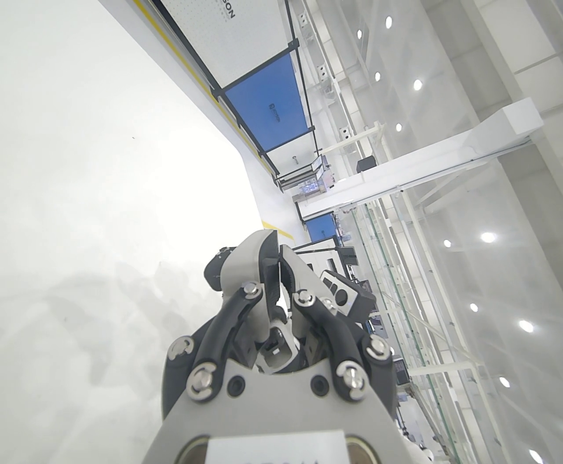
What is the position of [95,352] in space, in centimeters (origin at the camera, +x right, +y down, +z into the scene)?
(-14.7, 9.4, 16.0)

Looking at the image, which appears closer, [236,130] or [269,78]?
[269,78]

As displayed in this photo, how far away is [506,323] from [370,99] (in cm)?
462.1

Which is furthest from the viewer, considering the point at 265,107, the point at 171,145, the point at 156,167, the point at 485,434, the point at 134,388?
the point at 485,434

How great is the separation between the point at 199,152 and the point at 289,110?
2.064 m

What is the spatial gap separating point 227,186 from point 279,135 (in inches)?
85.72

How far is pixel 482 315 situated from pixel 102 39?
4.914m

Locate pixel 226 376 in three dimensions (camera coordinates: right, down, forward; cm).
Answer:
(-1.6, 4.3, 6.1)

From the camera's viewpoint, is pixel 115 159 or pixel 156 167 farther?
pixel 156 167

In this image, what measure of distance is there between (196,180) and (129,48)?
0.210 m

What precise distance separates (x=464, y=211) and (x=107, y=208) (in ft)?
14.225

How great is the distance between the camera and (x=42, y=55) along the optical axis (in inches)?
7.22

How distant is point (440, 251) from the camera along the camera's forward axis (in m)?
3.704

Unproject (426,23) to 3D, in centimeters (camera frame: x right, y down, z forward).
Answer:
(224.0, -321.0, 294.2)

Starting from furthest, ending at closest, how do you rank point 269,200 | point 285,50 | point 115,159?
point 269,200
point 285,50
point 115,159

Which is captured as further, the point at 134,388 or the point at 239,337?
the point at 134,388

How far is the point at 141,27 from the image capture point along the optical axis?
111.4 centimetres

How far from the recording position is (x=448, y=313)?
369.0 centimetres

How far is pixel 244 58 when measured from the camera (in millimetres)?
1550

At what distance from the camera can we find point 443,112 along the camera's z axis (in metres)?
3.007

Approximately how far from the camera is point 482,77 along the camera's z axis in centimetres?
260.5

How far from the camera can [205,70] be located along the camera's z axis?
1.583 meters

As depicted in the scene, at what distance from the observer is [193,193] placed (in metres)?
0.350
